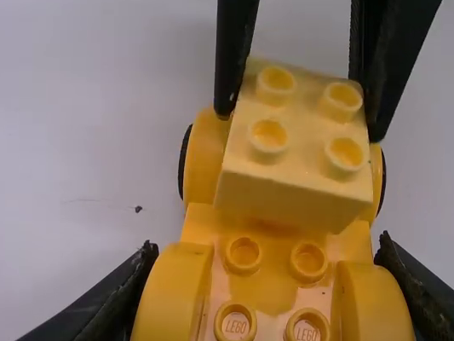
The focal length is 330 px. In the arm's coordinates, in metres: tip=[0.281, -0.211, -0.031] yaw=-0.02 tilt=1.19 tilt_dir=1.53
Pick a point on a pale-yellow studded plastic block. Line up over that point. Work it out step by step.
Pale-yellow studded plastic block: at (296, 169)
Going straight down, the gripper lands at: (259, 262)
Error right in the picture ≈ 0.007 m
Error up in the picture ≈ 0.008 m
Picture right, in the arm's axes = (cos(yaw), sin(yaw)) = (cos(-0.02), sin(-0.02)) = (1.000, -0.020)
Picture up, in the arm's axes = (-sin(yaw), cos(yaw)) = (0.020, 1.000)
Move = error right × picture right + error up × picture up = 0.007 × (1.000, -0.020) + 0.008 × (0.020, 1.000) = (0.007, 0.008) m
New position = tip + move = (0.281, -0.211) + (0.007, 0.008) = (0.288, -0.203) m
Distance to move = √(0.007² + 0.008²) = 0.011 m
Lined up before moving (within 0.02 m)? 0.011 < 0.02, so yes
